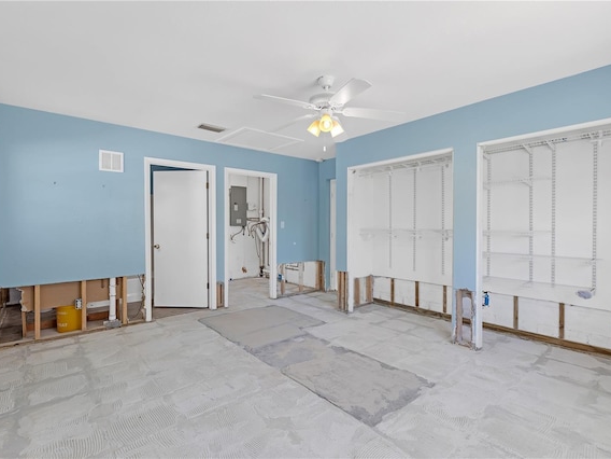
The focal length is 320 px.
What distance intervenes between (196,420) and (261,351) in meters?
1.25

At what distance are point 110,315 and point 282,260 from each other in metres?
2.82

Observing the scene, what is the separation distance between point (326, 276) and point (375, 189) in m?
2.11

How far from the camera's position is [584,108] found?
2.82 metres

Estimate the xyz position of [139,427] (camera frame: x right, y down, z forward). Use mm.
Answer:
(-1115, 1326, 2198)

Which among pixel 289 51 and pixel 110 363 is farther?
pixel 110 363

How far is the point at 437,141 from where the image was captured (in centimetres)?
389

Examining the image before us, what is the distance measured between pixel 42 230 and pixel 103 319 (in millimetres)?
1475

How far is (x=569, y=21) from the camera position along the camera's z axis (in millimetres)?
2079

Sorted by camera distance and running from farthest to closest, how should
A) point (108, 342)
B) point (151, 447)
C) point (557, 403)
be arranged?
point (108, 342)
point (557, 403)
point (151, 447)

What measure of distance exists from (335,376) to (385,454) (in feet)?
3.24

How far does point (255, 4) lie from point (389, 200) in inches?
155

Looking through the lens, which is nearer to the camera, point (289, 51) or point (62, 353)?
point (289, 51)

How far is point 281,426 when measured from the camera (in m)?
2.19

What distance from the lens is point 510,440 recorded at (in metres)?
2.01

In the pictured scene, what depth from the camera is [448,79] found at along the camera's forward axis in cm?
294

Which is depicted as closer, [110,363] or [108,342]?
[110,363]

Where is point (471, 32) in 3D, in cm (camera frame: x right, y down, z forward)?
(116, -137, 222)

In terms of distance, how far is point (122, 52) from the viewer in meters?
2.52

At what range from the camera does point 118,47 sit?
245 centimetres

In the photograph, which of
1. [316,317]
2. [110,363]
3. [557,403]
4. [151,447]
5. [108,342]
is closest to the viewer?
[151,447]

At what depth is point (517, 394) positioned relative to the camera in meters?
2.53

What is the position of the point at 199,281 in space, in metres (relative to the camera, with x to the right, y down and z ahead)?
(-1.70, 0.84, 5.25)
